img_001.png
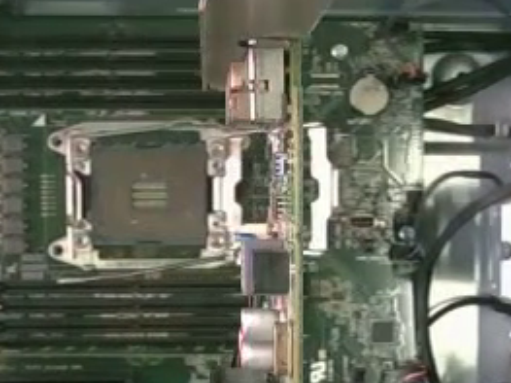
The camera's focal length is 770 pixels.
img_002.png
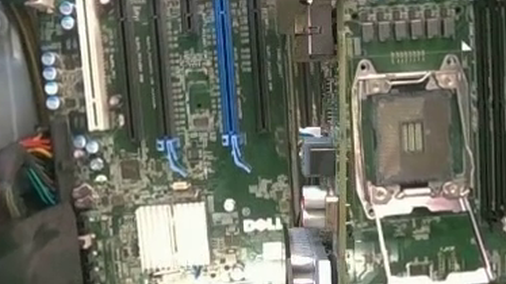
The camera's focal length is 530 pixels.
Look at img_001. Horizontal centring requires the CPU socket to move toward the right.
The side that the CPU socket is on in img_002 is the right.
